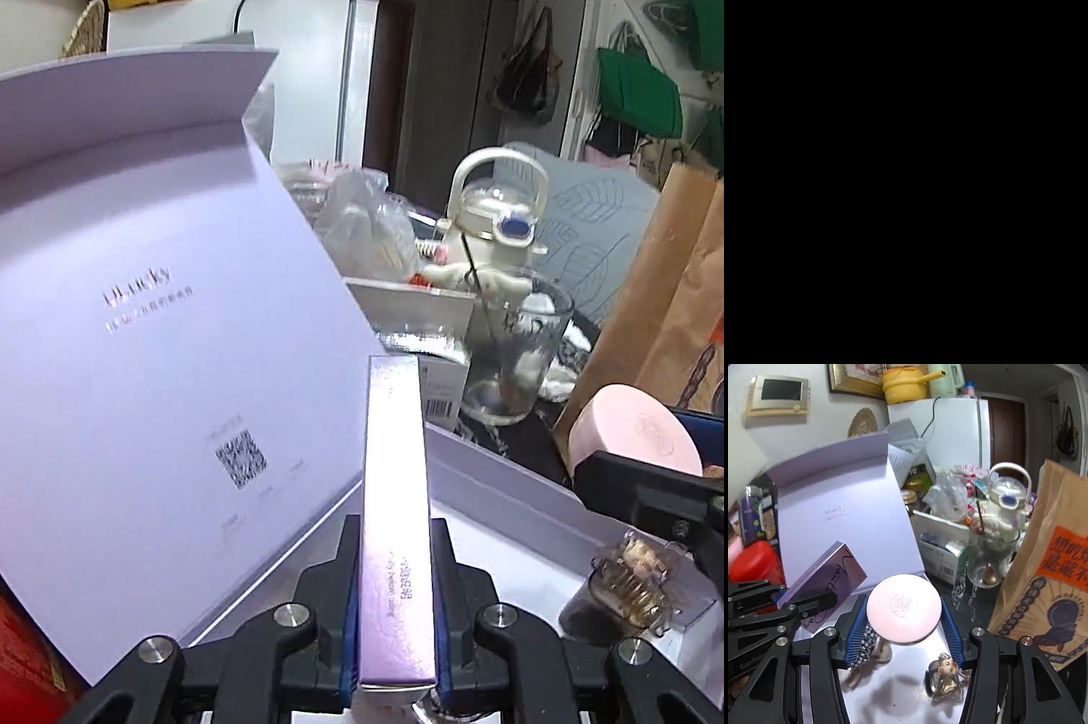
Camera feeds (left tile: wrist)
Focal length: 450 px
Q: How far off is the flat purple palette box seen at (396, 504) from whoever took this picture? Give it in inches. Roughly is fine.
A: 4 inches
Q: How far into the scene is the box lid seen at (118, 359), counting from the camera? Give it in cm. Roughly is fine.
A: 15 centimeters
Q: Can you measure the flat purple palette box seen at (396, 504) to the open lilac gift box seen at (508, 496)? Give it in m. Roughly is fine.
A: 0.18 meters
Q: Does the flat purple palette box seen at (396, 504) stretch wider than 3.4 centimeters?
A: No
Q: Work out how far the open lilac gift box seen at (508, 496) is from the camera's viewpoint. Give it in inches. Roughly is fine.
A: 10 inches
